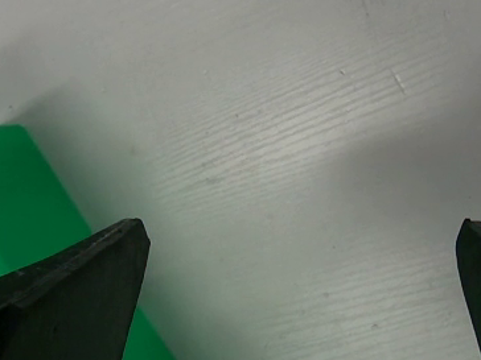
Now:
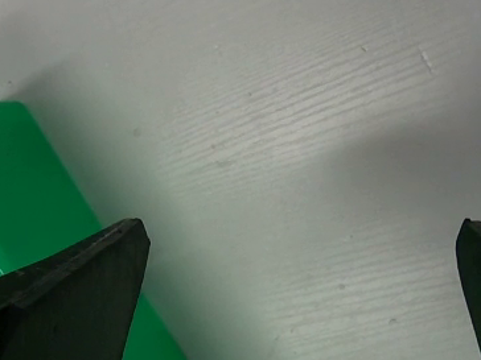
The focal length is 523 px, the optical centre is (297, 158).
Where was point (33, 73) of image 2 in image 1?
[33, 97]
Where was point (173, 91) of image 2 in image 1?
[165, 113]
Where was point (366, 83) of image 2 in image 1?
[345, 104]
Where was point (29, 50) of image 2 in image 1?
[29, 76]
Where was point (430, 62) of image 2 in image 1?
[402, 83]
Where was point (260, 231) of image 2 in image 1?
[249, 244]
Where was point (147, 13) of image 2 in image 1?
[140, 41]
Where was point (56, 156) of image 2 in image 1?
[54, 176]
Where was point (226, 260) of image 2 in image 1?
[217, 272]
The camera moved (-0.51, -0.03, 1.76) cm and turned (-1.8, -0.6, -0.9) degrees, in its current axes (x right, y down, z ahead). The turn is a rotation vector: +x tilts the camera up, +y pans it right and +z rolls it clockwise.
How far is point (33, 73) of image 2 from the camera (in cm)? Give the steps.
Same point in image 1: (33, 97)
Lens distortion: small
Without the rotation = (33, 97) rotated by (1.8, 0.6, 0.9) degrees = (40, 77)
Disparity in x = 40 - 33 = 7 px, too small to triangulate
Depth ≈ 29.1 cm
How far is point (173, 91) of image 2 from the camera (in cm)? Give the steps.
Same point in image 1: (165, 113)
Lens distortion: small
Without the rotation = (165, 113) rotated by (1.8, 0.6, 0.9) degrees = (171, 95)
Disparity in y = 95 - 91 = 4 px, too small to triangulate
Depth ≈ 27.0 cm
